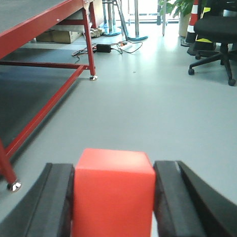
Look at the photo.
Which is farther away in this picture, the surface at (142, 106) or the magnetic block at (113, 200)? As for the surface at (142, 106) and the magnetic block at (113, 200), the farther away is the surface at (142, 106).
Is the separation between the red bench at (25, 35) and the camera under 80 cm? no
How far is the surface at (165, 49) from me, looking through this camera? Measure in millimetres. The surface at (165, 49) sits 2827 mm from the camera.
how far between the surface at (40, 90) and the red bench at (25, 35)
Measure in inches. The estimated distance from the red bench at (25, 35) to the surface at (40, 90) is 39.9 in.
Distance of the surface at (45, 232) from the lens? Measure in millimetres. The range from the camera to the surface at (45, 232) is 75 mm.
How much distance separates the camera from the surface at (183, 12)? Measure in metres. The surface at (183, 12) appears at a camera distance of 2.769 m.
